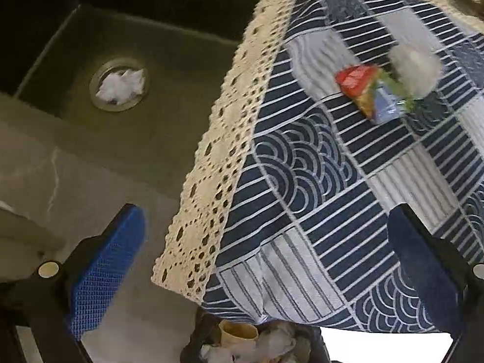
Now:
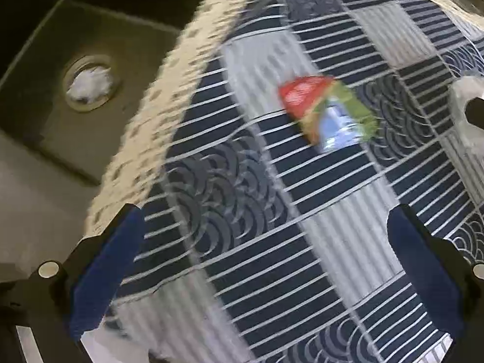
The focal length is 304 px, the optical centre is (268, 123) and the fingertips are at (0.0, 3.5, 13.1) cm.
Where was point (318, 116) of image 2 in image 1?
[372, 95]
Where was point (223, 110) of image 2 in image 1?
[294, 93]
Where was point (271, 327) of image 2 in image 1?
[357, 271]
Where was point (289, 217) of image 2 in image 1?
[358, 177]
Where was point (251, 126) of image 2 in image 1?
[320, 105]
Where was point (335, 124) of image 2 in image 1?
[385, 101]
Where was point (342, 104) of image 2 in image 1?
[387, 86]
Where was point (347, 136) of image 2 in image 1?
[394, 111]
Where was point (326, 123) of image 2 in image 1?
[378, 100]
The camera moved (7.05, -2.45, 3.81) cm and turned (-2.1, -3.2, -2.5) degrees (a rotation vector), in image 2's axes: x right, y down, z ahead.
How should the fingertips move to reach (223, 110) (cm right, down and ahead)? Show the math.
Match in image 1: (294, 93)
Lens distortion: small
With the camera's turn undone = (294, 93) rotated by (2.1, 3.2, 2.5) degrees = (313, 83)
Disparity in x = 313 - 223 = 90 px
Pixels from centre = 313 - 268 = 45 px
Depth = (focal length * move right - pixels from centre * move ahead) / disparity = (304 * 7.05 - 45 * 3.81) / 90 = (2143.2 - 171.45) / 90 = 1971.75 / 90 = 21.9 cm
Right of the camera = (x - centre x) * depth / focal length = (223 - 268) * 21.9 / 304 = -3.2 cm
Down from the camera = (y - centre y) * depth / focal length = (110 - 123) * 21.9 / 304 = -0.9 cm
From the fingertips = (right, down, depth) - fingertips = (-3.2, -0.9, 21.9) - (0.0, 3.5, 13.1) = (-3.2, -4.4, 8.8) cm
Between the fingers? no
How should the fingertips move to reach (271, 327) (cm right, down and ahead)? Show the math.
Match in image 1: (357, 271)
Lens distortion: too large to triangulate
Depth by eye ≈ 16.1 cm
Right of the camera ≈ 0.2 cm
Down from the camera ≈ 12.9 cm
From the fingertips = (right, down, depth) - fingertips = (0.2, 12.9, 16.1) - (0.0, 3.5, 13.1) = (0.2, 9.4, 3.0) cm
Between the fingers? no
